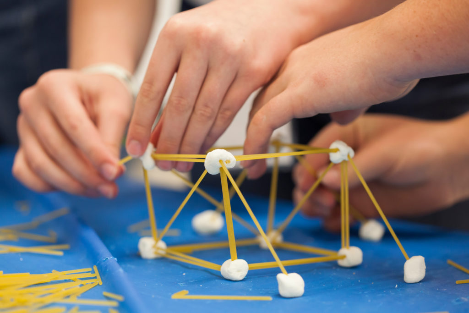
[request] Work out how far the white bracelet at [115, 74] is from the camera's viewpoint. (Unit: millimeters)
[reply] Roughly 473 millimeters from the viewpoint.
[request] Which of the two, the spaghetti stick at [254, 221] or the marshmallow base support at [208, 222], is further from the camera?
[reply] The marshmallow base support is the farther one.
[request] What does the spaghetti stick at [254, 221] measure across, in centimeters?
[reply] That'd be about 0.2 centimeters.
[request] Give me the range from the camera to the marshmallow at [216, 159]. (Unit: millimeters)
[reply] Roughly 304 millimeters.
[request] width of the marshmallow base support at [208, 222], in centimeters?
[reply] Around 1.7 centimeters, I'd say.
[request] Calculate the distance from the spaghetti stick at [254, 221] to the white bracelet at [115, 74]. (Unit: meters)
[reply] My estimate is 0.227 meters.
